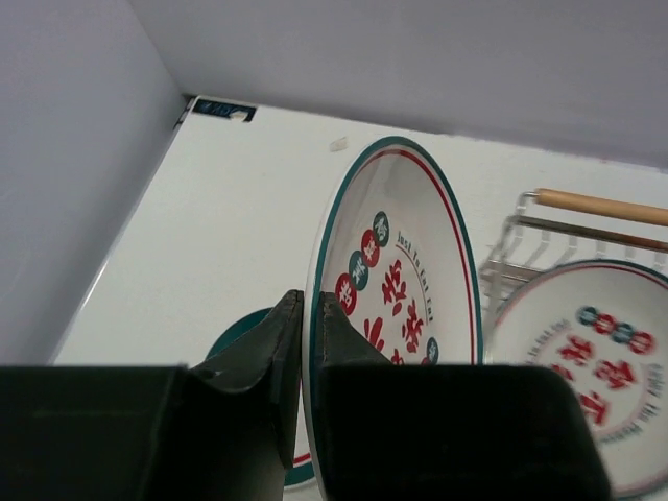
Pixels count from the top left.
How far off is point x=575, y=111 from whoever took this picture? It's roughly 20.7 inches from the lens.
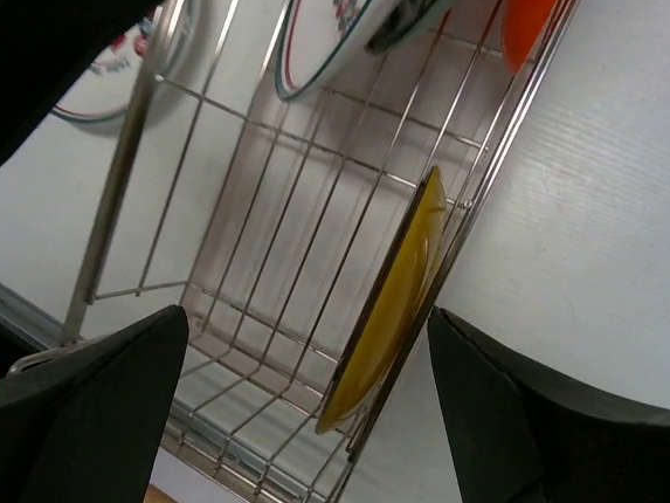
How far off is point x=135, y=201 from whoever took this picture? It's roughly 15.9 inches from the lens.
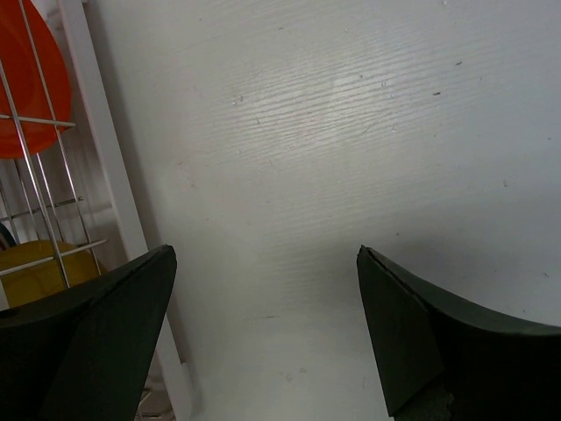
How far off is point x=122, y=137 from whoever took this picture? It's roughly 11.9 inches from the lens.
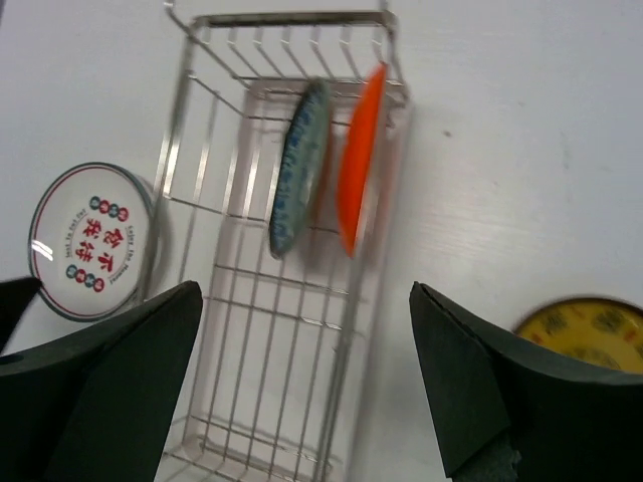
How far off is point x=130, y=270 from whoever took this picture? It's roughly 18.9 inches from the lens.
